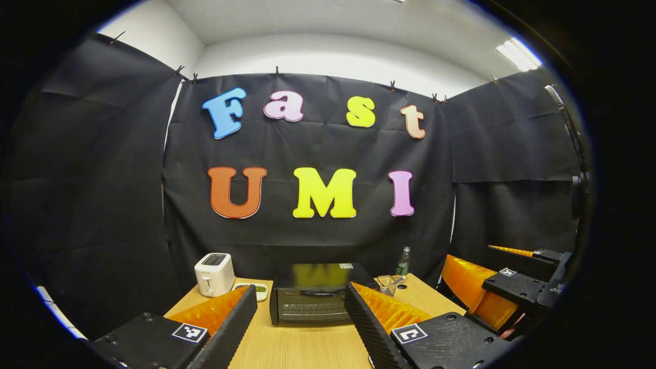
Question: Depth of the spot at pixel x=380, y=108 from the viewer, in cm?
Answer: 109.3cm

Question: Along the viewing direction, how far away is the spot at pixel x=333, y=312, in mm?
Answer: 449mm

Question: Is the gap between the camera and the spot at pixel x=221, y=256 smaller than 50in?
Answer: yes

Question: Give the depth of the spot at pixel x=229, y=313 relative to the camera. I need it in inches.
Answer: 3.1in

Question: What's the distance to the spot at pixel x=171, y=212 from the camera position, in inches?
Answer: 28.8in

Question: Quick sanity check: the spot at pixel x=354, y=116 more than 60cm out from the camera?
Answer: yes

